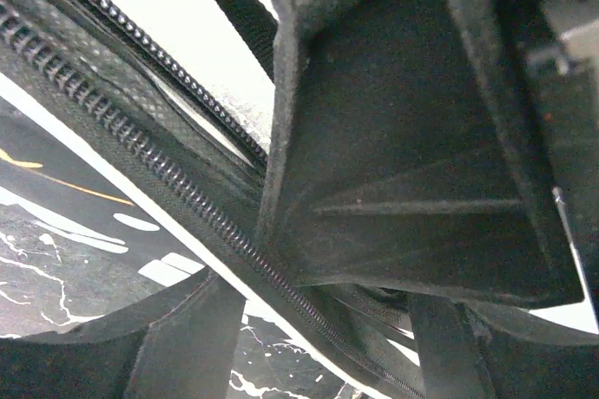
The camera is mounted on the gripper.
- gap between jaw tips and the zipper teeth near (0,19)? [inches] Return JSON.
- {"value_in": 4.5}
